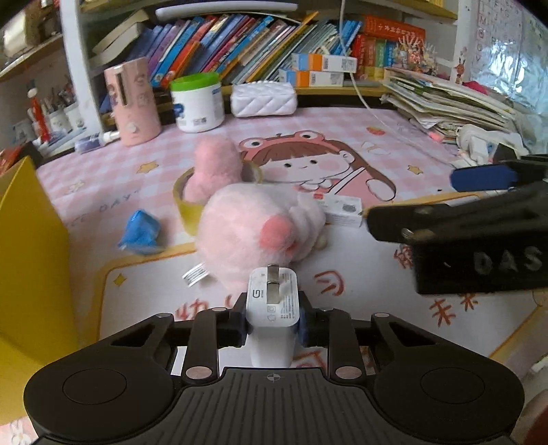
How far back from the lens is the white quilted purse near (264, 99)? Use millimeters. The camera is 422 millimeters from the white quilted purse near (264, 99).
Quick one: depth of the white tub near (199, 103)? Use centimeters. Approximately 37.8 centimeters.
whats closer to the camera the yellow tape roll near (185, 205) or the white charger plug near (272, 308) Going with the white charger plug.
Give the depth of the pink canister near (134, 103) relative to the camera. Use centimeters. 35.2 centimeters.
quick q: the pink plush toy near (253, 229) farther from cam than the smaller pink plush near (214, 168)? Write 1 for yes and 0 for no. 0
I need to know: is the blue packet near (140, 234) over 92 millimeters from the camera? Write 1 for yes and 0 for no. 1
